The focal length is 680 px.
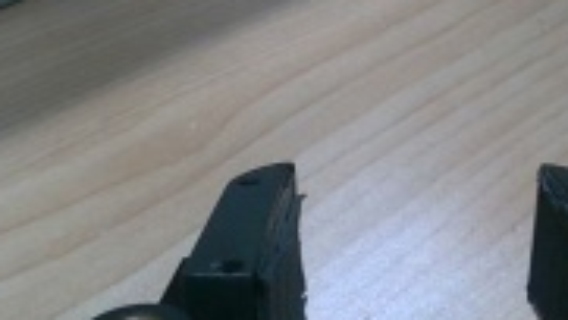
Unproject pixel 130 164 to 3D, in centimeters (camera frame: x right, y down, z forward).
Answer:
(-4.0, 0.2, 18.7)

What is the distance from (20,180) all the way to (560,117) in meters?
0.152

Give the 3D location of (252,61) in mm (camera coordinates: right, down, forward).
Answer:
(-8, -29, 211)

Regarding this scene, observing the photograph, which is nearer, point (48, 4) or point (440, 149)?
point (440, 149)

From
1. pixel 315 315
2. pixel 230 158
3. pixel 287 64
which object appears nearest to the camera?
pixel 315 315

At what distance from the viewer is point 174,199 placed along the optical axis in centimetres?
18.0

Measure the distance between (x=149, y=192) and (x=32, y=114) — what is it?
4.1 centimetres

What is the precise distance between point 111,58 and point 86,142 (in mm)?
31

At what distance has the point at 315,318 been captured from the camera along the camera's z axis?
0.527ft

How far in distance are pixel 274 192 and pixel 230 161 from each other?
0.089 metres

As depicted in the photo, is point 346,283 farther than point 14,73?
No

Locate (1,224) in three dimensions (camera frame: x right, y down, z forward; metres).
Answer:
(-0.068, 0.016, 0.175)

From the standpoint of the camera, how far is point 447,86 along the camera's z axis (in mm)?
207

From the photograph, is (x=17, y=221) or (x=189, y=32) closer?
(x=17, y=221)

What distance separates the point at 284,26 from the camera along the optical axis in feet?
0.721

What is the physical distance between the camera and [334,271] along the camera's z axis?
0.168 metres

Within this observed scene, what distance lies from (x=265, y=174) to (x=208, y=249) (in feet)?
0.080

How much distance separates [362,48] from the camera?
8.48 inches

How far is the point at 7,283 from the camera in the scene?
0.165 meters

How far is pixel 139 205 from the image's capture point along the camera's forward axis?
17.9cm

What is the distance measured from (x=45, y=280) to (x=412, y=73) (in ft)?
0.388

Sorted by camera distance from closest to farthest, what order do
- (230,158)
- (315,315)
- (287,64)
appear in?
1. (315,315)
2. (230,158)
3. (287,64)

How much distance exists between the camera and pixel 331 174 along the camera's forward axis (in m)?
0.186
